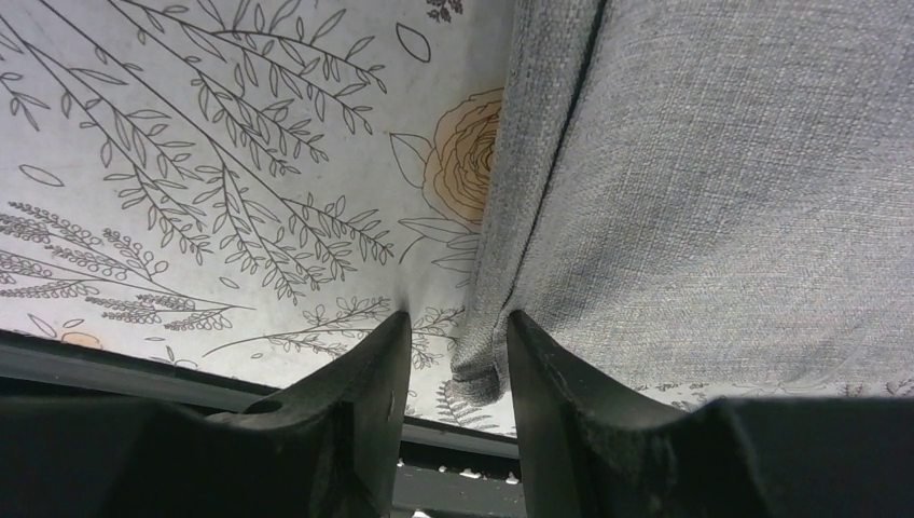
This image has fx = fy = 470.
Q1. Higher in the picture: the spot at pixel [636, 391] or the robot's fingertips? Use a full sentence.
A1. In the picture, the robot's fingertips appear higher than the spot at pixel [636, 391].

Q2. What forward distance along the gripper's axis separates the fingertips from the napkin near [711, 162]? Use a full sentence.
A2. The approach-axis offset between the TCP and the napkin near [711, 162] is 12 mm.

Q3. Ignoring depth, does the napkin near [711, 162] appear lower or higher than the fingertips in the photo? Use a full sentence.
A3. In the photo, the napkin near [711, 162] appears higher than the fingertips.

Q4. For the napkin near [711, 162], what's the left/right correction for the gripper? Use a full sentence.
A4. For the fingers to line up with the napkin near [711, 162], the hand should shift 63 mm to the right.

